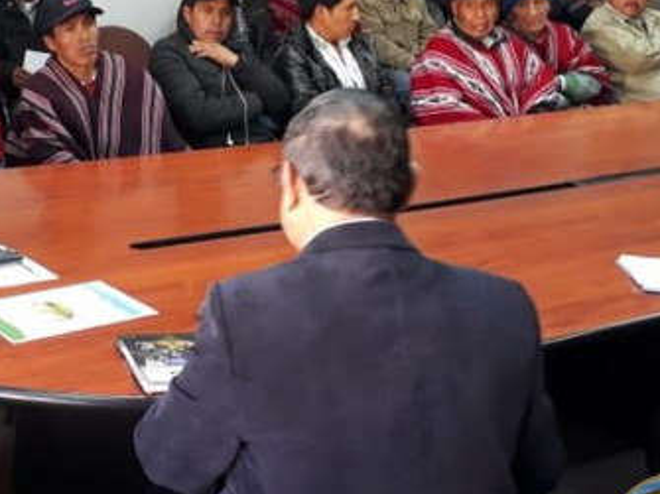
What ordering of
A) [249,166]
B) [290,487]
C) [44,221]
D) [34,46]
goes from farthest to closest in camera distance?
1. [34,46]
2. [249,166]
3. [44,221]
4. [290,487]

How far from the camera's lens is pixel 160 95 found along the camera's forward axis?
11.6ft

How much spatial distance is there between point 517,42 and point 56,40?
1924mm

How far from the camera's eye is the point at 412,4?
20.8ft

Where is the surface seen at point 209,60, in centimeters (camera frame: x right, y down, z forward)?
(-43, -67, 402)

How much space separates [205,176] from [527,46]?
1930mm

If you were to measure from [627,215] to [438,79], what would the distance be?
1.37 meters

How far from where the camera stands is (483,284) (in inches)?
57.5

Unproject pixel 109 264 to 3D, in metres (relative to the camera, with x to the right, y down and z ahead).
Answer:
(-0.44, 0.04, 2.23)

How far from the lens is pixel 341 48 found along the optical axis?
4310 millimetres

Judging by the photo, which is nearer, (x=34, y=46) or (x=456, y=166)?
(x=456, y=166)

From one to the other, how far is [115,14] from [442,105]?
2359 millimetres

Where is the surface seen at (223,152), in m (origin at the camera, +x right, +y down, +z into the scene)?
(-0.31, -0.28, 3.30)

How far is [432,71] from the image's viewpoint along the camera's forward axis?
4.09 m

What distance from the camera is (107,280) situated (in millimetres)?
2143

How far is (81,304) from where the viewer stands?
201 centimetres

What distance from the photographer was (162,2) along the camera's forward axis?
5.90 meters

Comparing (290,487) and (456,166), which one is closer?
(290,487)

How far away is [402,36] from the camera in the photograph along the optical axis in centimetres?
627

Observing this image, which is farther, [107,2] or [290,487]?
[107,2]

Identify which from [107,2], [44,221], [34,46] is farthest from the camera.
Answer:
[107,2]

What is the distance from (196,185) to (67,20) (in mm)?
727

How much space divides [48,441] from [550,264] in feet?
3.80
